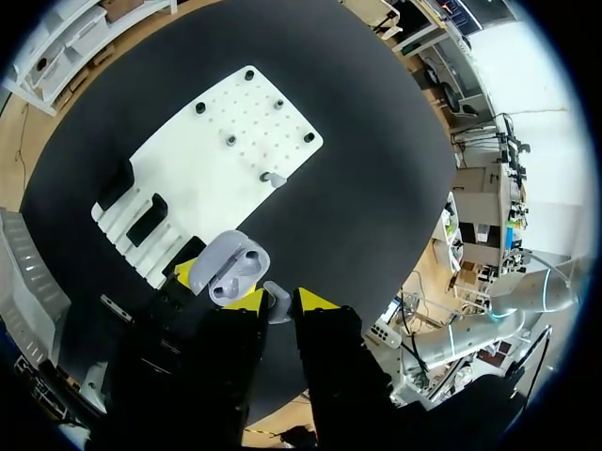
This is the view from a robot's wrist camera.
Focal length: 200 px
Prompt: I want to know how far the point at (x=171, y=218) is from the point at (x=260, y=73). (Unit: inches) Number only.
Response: 8.7

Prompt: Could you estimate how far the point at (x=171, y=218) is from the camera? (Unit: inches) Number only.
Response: 7.9

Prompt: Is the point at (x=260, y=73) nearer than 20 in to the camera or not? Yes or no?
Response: yes

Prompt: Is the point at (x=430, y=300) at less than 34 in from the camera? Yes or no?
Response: no

